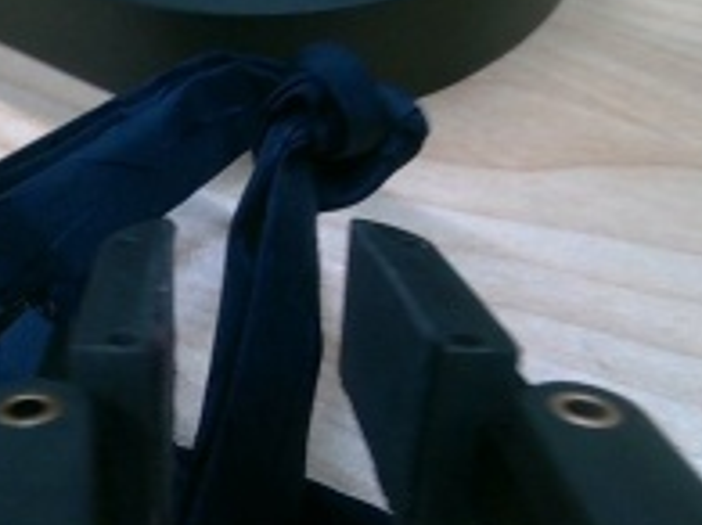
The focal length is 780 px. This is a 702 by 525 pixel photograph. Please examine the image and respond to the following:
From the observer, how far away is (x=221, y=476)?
0.091m

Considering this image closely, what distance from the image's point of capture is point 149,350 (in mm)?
72

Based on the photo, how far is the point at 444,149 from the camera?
0.165m

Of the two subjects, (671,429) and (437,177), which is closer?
(671,429)

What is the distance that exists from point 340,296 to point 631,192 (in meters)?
0.060

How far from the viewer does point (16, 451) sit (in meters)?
0.061

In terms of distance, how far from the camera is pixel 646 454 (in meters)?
0.070

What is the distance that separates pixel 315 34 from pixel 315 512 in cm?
8.6

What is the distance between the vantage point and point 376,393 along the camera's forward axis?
0.093m

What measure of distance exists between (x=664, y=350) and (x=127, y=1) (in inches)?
4.44

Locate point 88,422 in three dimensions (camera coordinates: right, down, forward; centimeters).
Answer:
(-2.3, 1.4, 6.6)

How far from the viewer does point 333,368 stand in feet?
0.450

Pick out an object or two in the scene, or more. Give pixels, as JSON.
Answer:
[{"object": "bow tie", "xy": [333, 120]}]

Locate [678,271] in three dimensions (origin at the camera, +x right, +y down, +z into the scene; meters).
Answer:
(0.056, 0.002, 0.152)

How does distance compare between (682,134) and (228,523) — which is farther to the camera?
(682,134)

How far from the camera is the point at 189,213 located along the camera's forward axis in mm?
153

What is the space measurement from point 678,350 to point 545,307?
2.2 cm

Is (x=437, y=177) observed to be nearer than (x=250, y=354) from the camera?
No
